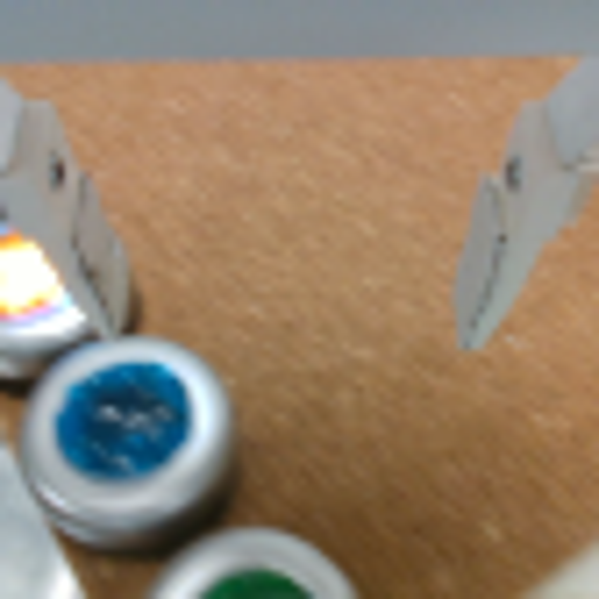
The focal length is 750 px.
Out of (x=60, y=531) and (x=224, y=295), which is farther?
(x=224, y=295)

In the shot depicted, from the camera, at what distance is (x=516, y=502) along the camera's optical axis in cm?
26.0

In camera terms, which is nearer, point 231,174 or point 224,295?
point 224,295

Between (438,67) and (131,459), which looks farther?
(438,67)

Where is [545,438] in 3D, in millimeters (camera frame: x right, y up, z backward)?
(86, -50, -273)

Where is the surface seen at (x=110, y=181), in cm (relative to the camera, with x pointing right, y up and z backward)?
(-8.6, 5.2, -33.1)

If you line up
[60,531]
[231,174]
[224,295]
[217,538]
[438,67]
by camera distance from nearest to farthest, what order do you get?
1. [217,538]
2. [60,531]
3. [224,295]
4. [231,174]
5. [438,67]

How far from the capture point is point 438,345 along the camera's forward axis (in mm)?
291

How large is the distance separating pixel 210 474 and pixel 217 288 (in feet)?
0.30

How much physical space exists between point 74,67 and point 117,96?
2.8cm

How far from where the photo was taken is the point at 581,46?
1.210ft

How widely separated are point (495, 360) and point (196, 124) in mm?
172

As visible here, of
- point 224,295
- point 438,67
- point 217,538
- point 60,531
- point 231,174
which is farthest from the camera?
point 438,67

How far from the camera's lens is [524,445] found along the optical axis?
27.1cm

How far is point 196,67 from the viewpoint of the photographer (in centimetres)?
36.6

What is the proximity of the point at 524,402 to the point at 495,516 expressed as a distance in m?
0.05

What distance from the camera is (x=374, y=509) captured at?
10.11 inches

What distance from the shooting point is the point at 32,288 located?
0.891ft

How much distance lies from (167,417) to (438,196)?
15.9cm

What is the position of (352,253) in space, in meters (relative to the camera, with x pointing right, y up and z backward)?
(0.019, 0.020, -0.312)

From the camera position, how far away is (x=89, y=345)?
0.25 metres

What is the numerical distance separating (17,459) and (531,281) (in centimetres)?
20.8

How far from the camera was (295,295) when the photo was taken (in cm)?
30.2
